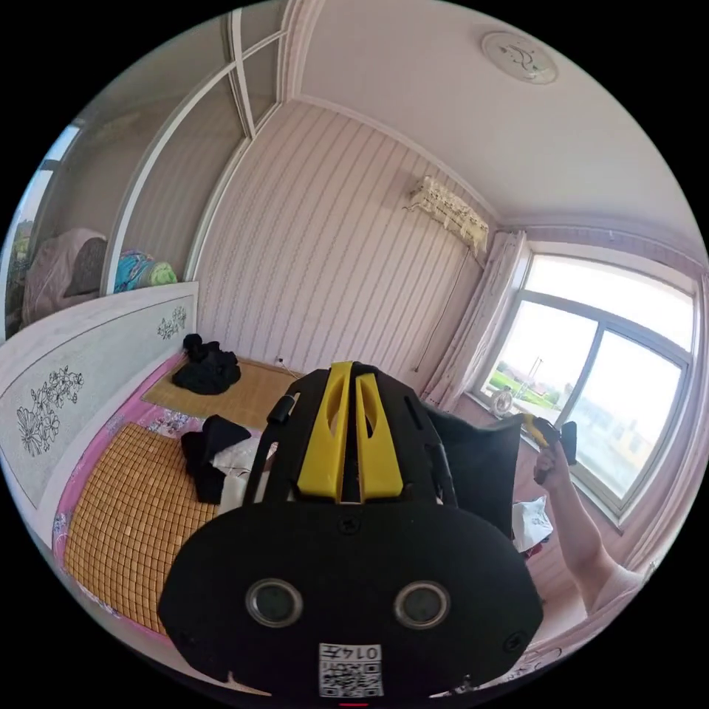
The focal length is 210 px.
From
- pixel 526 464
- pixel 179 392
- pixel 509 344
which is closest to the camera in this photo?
pixel 179 392

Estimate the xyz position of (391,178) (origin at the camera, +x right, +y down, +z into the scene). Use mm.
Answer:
(314, -1752, 1521)

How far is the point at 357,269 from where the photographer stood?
5.908ft

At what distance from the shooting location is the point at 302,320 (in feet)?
6.00

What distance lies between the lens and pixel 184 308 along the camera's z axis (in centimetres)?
125.5

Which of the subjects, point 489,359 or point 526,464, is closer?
point 526,464

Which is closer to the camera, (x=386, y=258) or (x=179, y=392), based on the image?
(x=179, y=392)

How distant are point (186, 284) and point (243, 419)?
1147 millimetres

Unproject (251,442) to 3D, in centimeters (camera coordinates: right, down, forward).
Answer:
(-49.9, 37.9, 85.6)

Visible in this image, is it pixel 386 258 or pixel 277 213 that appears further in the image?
pixel 386 258

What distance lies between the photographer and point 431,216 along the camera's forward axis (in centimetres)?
173.3

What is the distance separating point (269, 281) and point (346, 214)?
0.90 metres

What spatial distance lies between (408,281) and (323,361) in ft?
3.82

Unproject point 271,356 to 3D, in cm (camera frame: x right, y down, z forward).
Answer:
(-82.2, -4.8, 187.0)

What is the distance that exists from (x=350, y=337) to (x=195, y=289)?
150.2cm

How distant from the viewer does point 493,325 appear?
199.9 centimetres

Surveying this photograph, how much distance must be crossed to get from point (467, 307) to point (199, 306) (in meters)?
2.86

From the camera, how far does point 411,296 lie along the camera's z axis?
204.1 centimetres

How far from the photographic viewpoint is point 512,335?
6.266ft

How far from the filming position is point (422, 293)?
6.762ft

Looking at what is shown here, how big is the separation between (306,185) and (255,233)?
0.61m

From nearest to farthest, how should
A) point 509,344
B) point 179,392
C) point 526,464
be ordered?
point 179,392, point 526,464, point 509,344

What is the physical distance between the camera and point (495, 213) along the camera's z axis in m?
1.85
